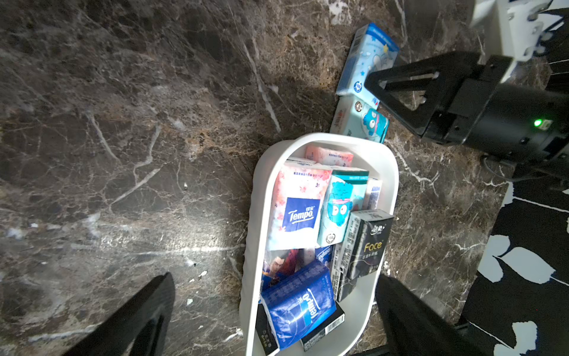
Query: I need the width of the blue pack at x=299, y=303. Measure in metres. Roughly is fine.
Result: 0.07 m.
